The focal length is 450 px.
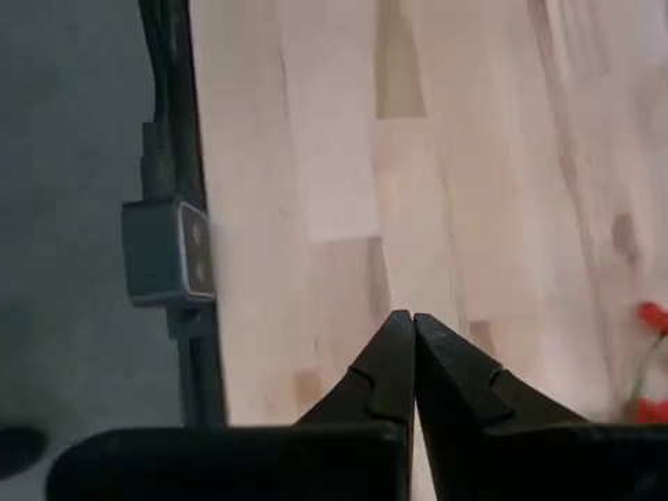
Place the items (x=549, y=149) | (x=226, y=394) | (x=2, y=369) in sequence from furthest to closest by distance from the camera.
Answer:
1. (x=2, y=369)
2. (x=549, y=149)
3. (x=226, y=394)

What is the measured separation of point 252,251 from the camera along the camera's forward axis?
25.4cm

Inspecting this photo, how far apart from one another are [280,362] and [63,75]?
1161 millimetres

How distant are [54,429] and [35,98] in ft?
2.476

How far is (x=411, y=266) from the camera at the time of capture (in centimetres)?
25.8

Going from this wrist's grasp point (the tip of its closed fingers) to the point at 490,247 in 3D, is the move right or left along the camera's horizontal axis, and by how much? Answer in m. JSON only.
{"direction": "right", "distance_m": 0.073}

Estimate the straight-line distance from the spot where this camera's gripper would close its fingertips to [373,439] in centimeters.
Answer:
7.5

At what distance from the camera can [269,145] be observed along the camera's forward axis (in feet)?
0.862

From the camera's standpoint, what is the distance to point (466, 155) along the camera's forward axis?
269mm

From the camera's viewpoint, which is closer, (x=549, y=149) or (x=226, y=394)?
(x=226, y=394)

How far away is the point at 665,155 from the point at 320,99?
0.749 ft

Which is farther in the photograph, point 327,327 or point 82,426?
point 82,426

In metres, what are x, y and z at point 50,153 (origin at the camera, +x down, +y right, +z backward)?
(-0.223, -0.650, -1.096)

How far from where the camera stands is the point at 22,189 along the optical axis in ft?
3.553

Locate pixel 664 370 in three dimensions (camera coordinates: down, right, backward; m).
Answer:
(0.075, 0.204, -0.258)

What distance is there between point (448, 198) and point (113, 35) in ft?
3.828

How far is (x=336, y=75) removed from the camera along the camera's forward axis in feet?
0.888

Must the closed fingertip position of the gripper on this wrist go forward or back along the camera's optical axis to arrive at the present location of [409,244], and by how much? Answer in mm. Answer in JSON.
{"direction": "forward", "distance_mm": 152}

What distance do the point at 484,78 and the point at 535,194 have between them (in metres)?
0.080

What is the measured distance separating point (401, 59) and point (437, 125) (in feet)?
0.156

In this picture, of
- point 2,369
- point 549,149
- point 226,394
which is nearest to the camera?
point 226,394

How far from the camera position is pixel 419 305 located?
25.6cm

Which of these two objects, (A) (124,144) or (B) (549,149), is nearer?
(B) (549,149)

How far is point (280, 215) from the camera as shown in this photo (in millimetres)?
258

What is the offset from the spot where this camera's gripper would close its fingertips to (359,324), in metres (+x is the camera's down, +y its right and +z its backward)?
(0.023, -0.006, -0.145)

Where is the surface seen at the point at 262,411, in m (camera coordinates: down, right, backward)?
(0.086, -0.038, -0.244)

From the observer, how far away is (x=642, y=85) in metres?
0.282
